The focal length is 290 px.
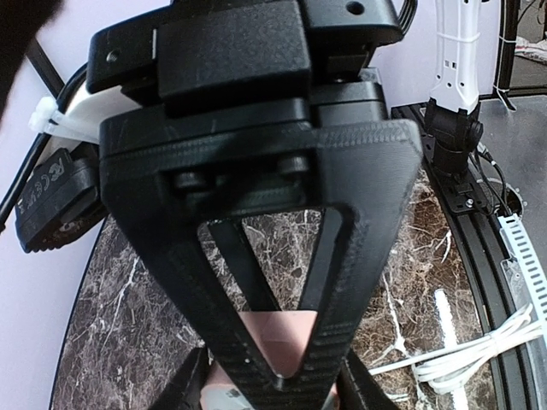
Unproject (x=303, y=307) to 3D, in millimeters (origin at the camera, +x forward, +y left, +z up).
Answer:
(119, -16, -44)

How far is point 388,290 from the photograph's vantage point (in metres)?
0.357

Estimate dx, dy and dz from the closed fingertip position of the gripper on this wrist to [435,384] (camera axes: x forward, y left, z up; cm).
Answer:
(14.1, -17.6, -13.5)

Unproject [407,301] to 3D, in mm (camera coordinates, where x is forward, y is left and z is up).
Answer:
(339, -184, -125)

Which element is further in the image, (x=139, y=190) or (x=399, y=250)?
(x=399, y=250)

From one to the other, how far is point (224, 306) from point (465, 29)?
0.375 meters

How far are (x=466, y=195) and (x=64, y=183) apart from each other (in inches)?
19.41

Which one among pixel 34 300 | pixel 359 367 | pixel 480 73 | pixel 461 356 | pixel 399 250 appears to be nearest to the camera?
pixel 359 367

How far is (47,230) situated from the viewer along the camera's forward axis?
3.50 inches

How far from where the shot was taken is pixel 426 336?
301mm

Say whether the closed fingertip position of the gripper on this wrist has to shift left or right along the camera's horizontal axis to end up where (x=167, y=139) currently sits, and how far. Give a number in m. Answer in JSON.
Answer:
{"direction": "left", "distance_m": 0.021}

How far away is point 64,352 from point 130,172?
603mm

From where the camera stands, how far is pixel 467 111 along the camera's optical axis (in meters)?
0.311

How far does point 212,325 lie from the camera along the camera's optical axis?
0.061m

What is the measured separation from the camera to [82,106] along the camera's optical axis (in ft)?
0.250

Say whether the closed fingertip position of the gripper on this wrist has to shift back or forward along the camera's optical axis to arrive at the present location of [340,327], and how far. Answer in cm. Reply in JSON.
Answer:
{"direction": "back", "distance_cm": 3.4}

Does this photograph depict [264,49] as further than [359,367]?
No

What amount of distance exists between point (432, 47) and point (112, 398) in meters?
0.884

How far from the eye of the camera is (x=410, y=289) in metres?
0.348

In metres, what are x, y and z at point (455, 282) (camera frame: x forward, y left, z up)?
(0.329, -0.254, -0.103)

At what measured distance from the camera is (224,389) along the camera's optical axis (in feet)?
0.241

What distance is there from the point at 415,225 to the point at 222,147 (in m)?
0.426

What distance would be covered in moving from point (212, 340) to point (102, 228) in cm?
68.9

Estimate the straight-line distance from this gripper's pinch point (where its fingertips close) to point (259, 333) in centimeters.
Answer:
1.2

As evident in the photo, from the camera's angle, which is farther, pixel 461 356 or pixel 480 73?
pixel 480 73

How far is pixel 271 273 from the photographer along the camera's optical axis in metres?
0.431

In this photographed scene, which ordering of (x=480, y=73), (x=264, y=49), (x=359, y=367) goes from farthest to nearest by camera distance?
(x=480, y=73) → (x=359, y=367) → (x=264, y=49)
